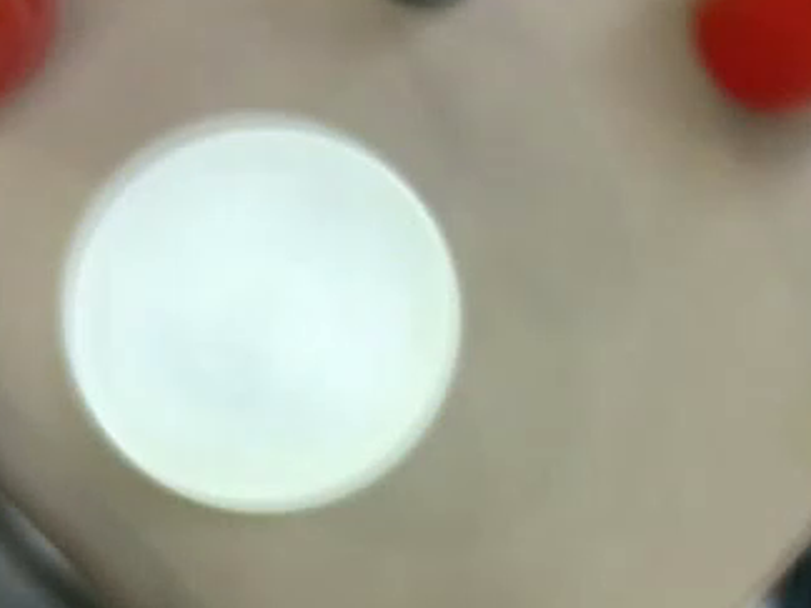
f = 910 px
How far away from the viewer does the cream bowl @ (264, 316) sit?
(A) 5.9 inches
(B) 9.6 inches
B
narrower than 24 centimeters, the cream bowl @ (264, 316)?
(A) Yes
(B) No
A
